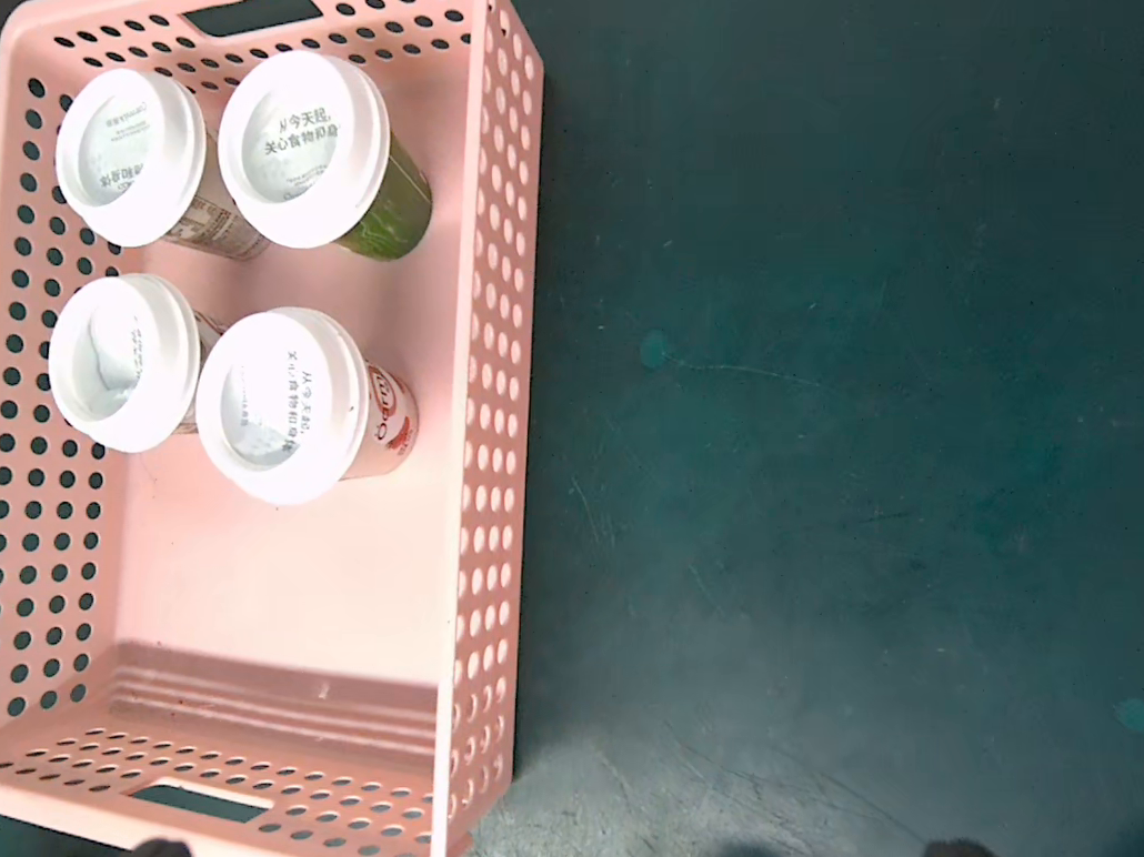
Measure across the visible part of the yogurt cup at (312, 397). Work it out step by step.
Physical size ~ 6.8 cm
Edge pixels: (236, 483), (357, 347)
Apparent size = sqrt((357 - 236)**2 + (483 - 347)**2) = 182 px
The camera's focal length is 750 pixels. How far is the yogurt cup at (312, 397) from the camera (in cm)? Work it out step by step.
Depth = focal length * physical size / apparent size = 750 * 6.8 / 182 = 28.0 cm
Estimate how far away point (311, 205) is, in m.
0.292
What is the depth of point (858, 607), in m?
0.286
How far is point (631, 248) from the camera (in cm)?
32.9
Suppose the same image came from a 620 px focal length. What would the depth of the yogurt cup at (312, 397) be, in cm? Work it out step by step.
Depth = focal length * physical size / apparent size = 620 * 6.8 / 182 = 23.2 cm
